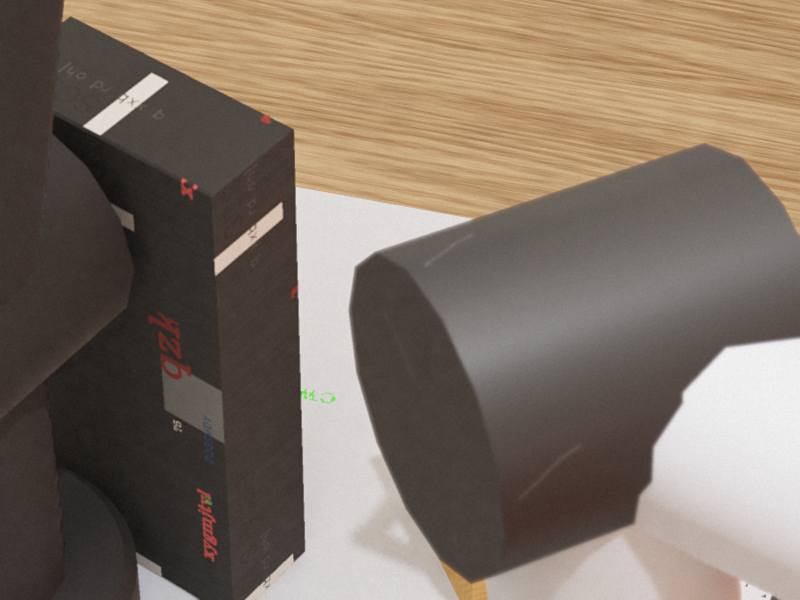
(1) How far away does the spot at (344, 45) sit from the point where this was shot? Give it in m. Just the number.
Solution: 2.67
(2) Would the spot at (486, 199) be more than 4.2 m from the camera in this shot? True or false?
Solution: false
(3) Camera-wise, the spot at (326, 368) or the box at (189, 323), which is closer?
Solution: box at (189, 323)
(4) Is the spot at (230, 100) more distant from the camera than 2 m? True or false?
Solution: false
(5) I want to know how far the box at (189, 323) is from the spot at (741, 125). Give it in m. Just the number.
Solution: 1.75
